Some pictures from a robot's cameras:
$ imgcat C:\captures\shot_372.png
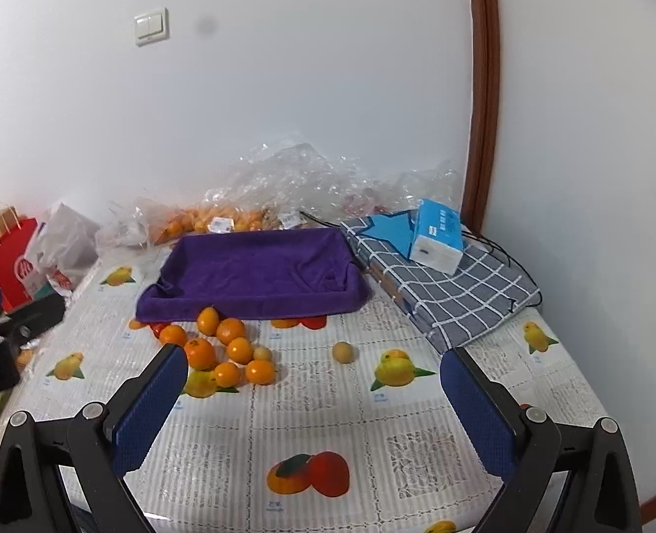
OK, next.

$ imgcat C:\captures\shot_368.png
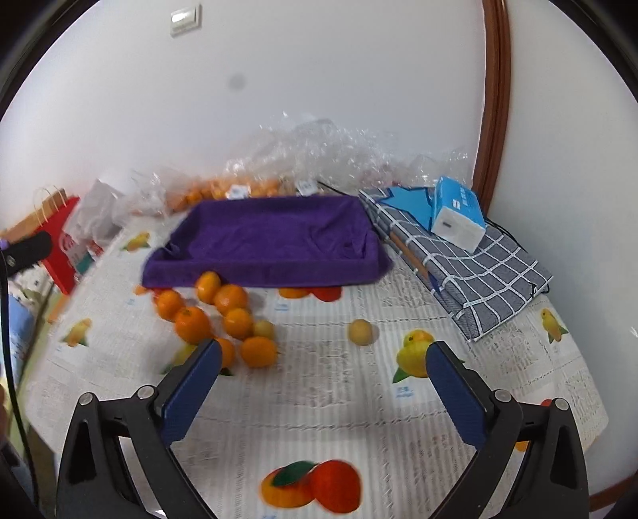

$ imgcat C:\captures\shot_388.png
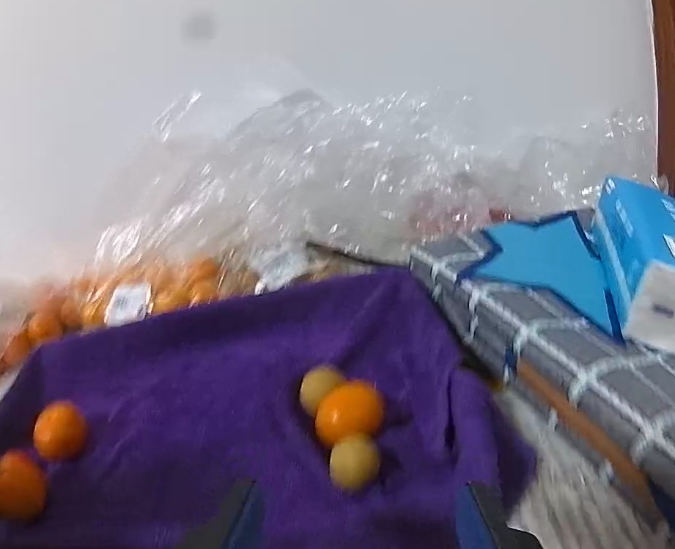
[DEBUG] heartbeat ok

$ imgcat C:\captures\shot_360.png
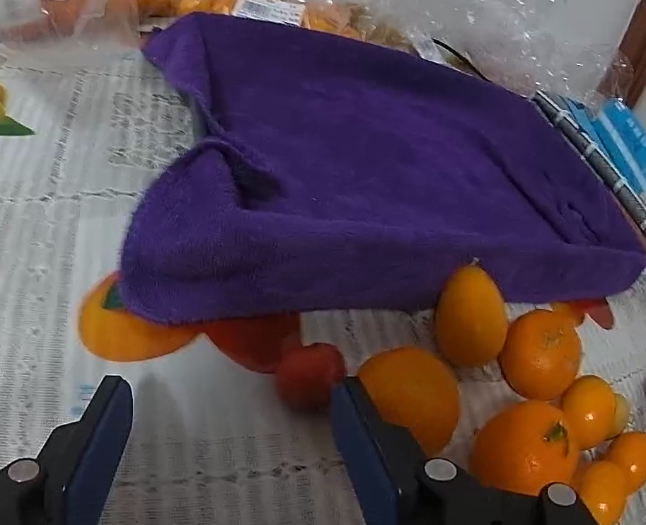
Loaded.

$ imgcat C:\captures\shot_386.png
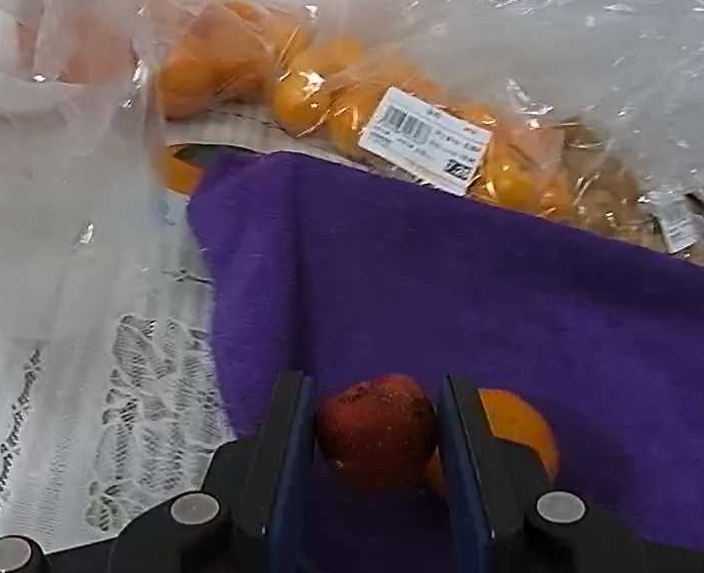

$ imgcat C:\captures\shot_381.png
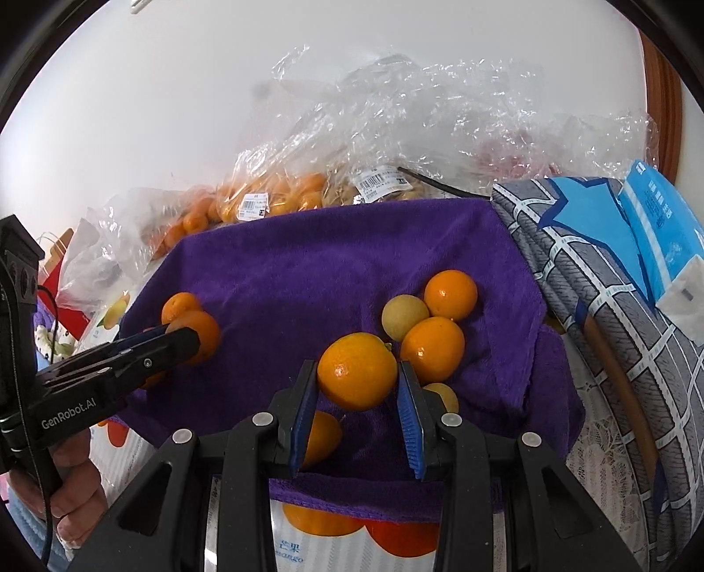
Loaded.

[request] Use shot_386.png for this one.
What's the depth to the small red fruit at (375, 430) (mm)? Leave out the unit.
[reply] 111
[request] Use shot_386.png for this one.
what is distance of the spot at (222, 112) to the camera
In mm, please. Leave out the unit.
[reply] 297
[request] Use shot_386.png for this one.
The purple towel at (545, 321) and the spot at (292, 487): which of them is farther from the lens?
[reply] purple towel at (545, 321)
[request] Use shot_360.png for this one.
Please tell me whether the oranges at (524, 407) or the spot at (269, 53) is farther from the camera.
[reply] spot at (269, 53)
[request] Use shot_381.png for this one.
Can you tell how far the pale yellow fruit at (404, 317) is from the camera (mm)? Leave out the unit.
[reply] 147
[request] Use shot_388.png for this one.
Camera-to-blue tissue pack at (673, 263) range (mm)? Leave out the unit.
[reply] 200
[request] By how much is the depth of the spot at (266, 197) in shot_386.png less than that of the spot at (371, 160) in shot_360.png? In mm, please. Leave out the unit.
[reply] 47
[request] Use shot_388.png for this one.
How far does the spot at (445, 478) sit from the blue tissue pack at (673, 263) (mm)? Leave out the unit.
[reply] 173
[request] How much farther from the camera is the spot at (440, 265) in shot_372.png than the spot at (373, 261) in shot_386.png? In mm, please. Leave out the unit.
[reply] 285
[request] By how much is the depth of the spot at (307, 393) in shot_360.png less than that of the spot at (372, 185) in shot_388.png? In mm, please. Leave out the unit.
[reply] 302
